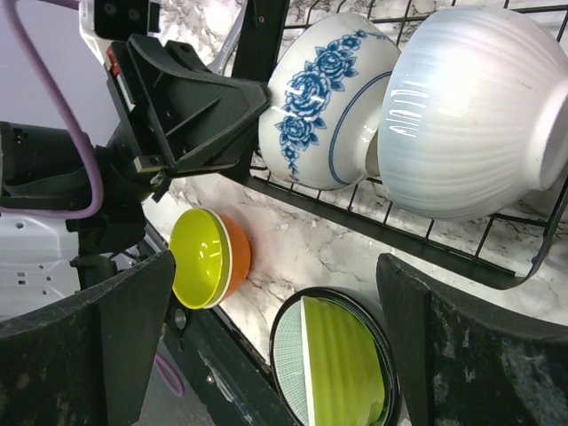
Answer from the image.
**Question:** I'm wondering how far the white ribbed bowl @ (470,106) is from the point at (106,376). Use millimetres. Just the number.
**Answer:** 171

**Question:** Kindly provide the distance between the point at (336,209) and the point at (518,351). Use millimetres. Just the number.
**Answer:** 282

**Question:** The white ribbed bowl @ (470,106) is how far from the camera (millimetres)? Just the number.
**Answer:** 153

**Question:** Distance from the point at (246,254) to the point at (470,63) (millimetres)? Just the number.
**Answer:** 300

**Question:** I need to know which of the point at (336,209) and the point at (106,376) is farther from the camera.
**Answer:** point at (336,209)

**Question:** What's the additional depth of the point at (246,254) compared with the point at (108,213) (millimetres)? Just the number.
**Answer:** 80

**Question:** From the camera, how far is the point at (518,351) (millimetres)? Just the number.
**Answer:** 57

